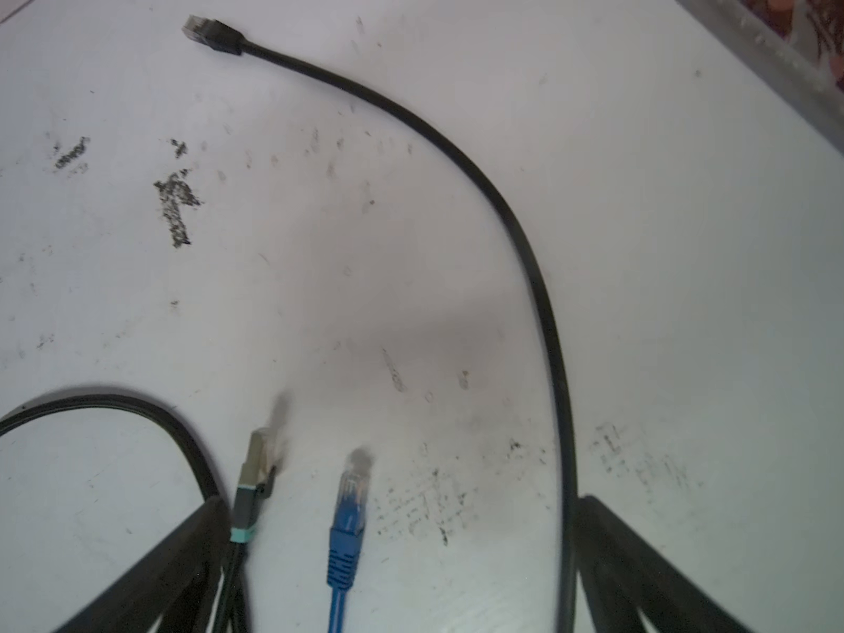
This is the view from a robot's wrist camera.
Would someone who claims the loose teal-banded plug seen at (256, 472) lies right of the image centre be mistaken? yes
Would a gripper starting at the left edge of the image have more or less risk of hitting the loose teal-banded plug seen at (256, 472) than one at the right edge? more
